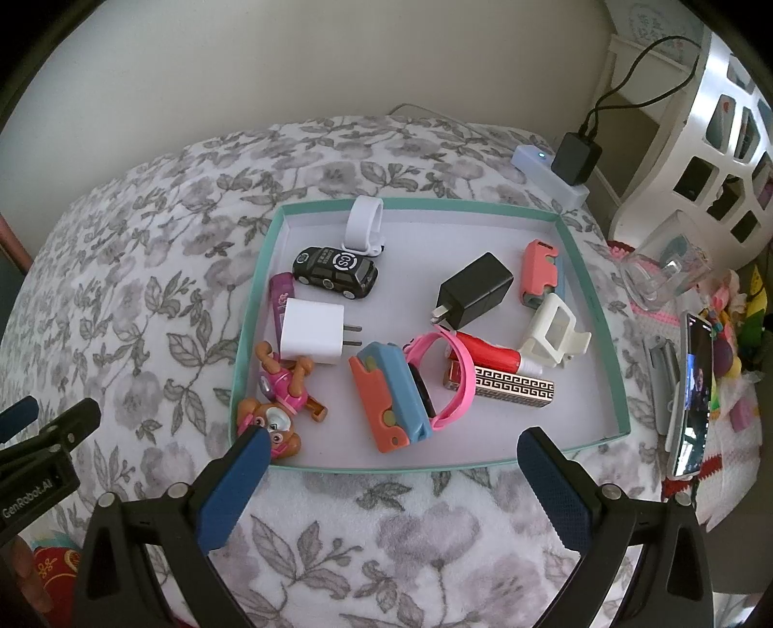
Someone wants to drag the black adapter to the orange-and-blue case @ column 392, row 401. Do they drag it right or left in the picture?

left

Which direction, right or left, would a robot push the pink watch to get it to the black toy car?

left

Toward which side of the frame must the black toy car be moved to get to the teal-rimmed shallow box @ column 599, row 309? Say left or right.

right

To reach the black adapter in this image, which way should the white charger @ column 314, row 334 go vertically?

up

in terms of distance from the camera, is the black charger @ column 476, row 290 farther or closer than the white power strip?

closer

In the frame, is the black toy car to the right or to the left of the patterned gold bar?

left

Taking the teal-rimmed shallow box @ column 599, row 309 as the reference point, is the white charger @ column 314, row 334 to the right or to the left in the picture?

left

